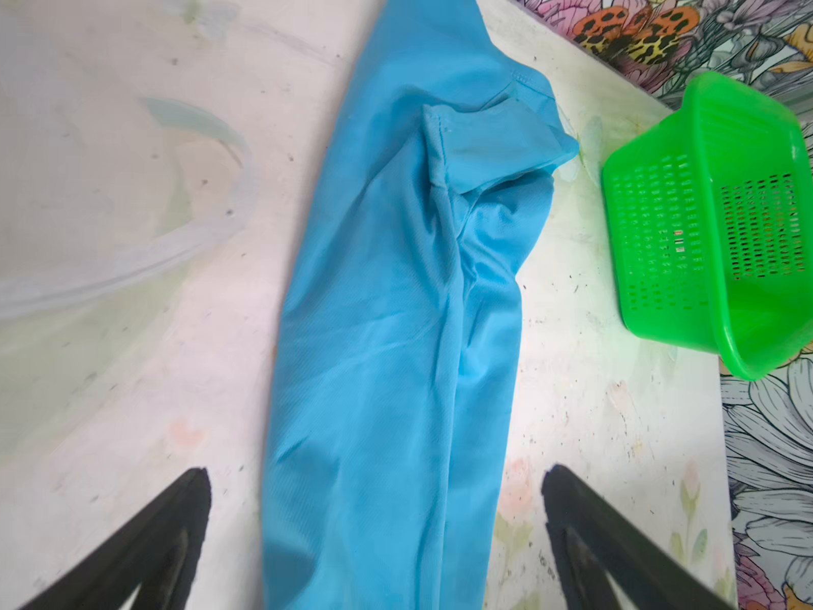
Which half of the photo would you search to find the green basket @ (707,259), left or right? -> Right.
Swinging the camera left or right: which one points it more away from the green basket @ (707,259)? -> Left.
